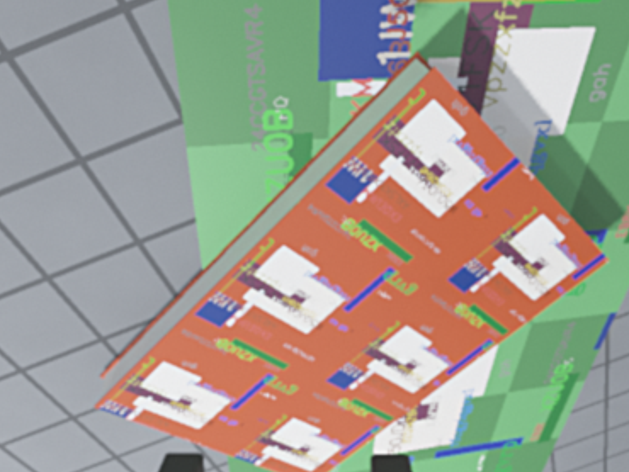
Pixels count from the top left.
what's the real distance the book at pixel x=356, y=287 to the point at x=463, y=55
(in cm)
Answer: Roughly 10.2 centimeters in a straight line.
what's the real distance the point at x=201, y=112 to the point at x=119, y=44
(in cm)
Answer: Roughly 3.4 centimeters in a straight line.
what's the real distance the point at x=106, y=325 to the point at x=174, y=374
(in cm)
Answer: Roughly 3.9 centimeters in a straight line.
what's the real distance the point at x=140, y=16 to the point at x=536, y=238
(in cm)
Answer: Roughly 18.0 centimeters in a straight line.
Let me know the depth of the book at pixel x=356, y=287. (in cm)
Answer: About 22.9 centimeters.
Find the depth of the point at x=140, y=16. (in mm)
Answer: 172 millimeters, roughly.
